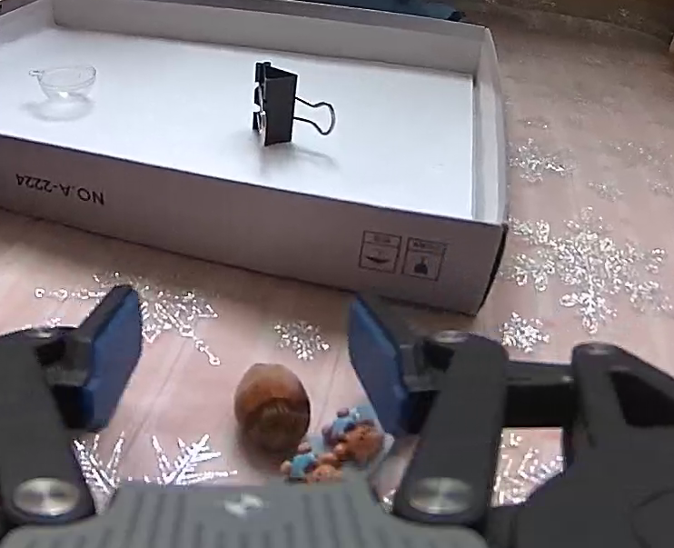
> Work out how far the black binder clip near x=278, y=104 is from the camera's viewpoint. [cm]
29.7 cm.
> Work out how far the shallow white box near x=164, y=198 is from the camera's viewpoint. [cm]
21.9 cm.
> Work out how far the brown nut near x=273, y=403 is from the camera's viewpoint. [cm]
17.0 cm.
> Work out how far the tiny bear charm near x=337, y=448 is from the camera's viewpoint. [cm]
16.6 cm.
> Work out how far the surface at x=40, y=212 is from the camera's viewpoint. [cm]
23.5 cm.
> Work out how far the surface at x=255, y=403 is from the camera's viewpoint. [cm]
17.0 cm.
